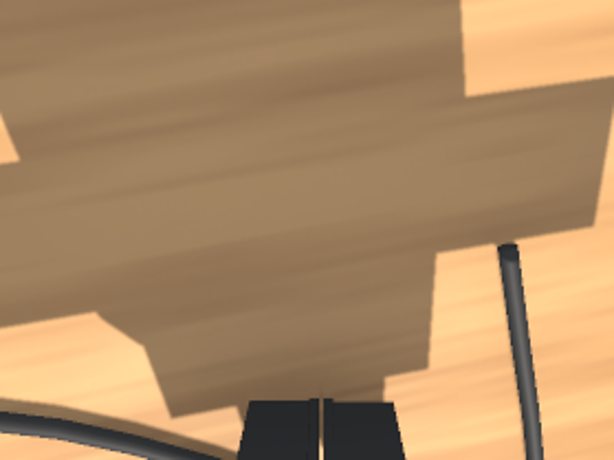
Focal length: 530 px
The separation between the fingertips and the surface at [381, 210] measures four centimetres.
